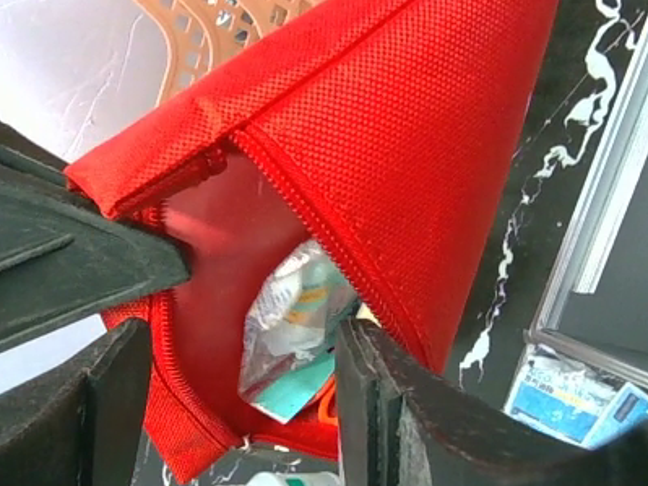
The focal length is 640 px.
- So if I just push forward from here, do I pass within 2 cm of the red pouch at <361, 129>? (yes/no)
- no
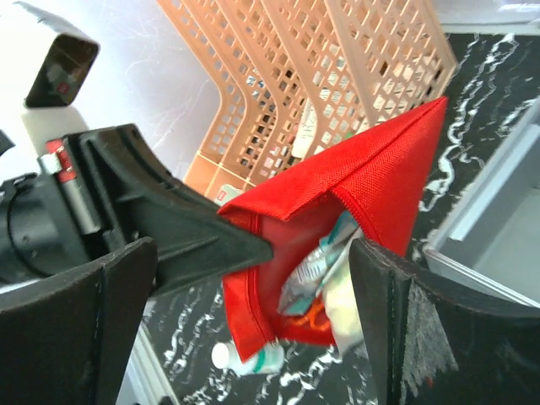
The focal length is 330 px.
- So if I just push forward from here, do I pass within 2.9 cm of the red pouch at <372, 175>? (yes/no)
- no
